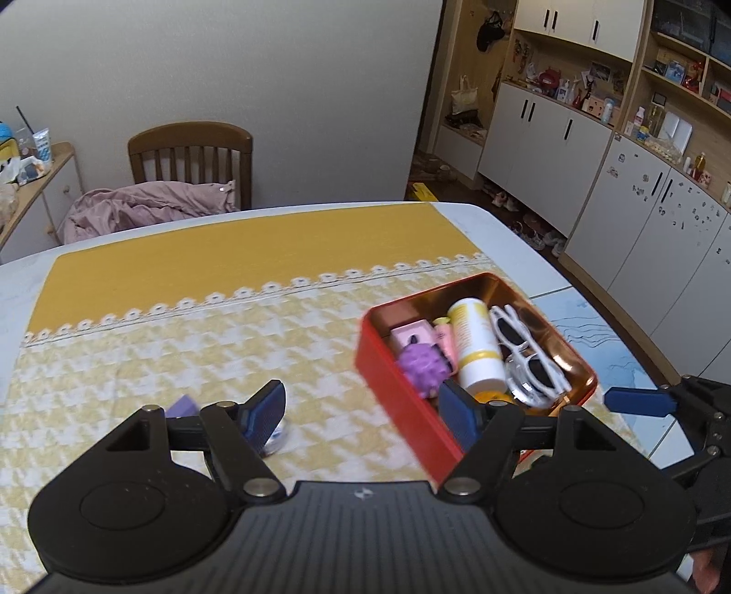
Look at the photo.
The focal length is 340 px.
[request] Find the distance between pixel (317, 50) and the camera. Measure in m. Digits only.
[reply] 0.882
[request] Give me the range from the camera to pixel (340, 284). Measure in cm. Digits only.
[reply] 42.1
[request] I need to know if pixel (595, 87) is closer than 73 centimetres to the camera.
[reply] No.
